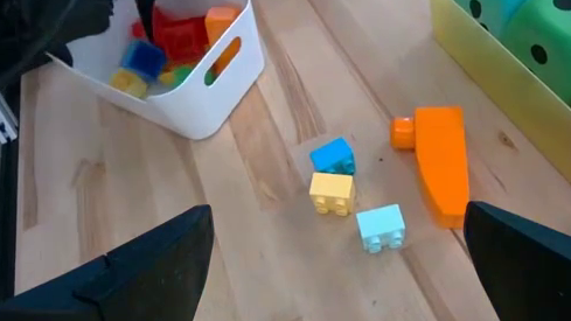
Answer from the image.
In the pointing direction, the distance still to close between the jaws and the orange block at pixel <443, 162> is 173 mm.
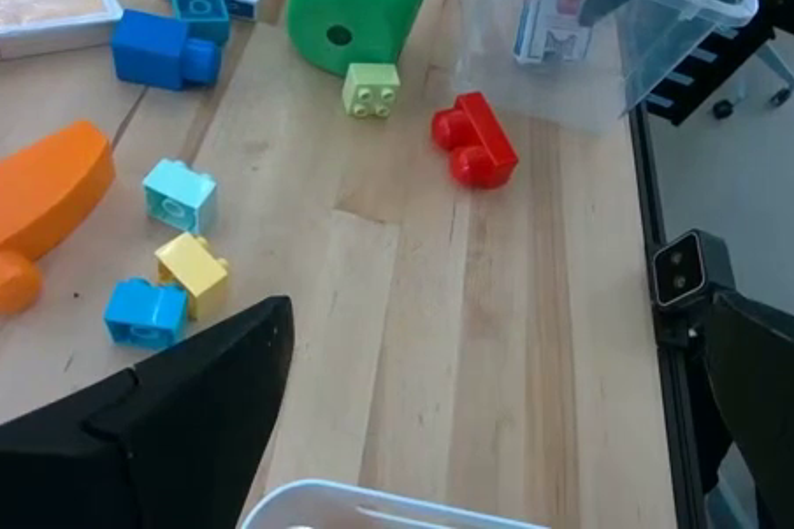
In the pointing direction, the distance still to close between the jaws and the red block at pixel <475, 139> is 292 mm.
